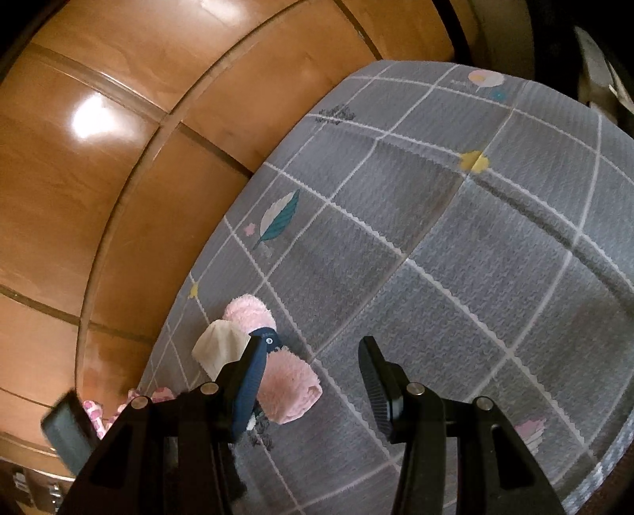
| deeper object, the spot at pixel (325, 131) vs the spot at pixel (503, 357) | the spot at pixel (325, 131) |
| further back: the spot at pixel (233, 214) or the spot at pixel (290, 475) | the spot at pixel (233, 214) |
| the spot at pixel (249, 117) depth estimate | 33 cm |
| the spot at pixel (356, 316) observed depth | 19 cm |
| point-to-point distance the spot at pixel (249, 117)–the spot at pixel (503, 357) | 44 cm |
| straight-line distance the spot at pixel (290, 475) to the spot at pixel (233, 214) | 35 cm |
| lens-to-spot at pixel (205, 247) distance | 38 cm |
